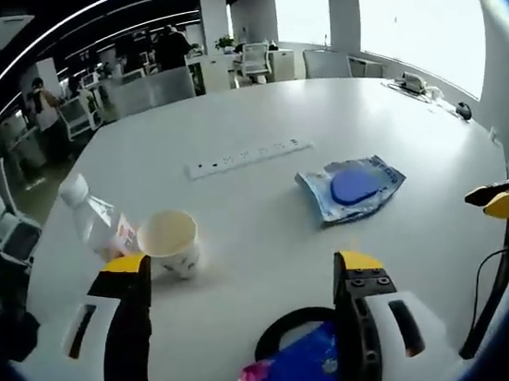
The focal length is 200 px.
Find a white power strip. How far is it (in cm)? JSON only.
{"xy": [250, 156], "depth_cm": 43.6}
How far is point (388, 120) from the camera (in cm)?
54.1
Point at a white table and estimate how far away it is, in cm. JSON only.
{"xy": [245, 228], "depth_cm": 29.0}
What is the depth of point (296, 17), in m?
2.815
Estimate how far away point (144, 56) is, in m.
2.338
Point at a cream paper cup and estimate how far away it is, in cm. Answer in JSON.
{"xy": [170, 242], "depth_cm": 22.9}
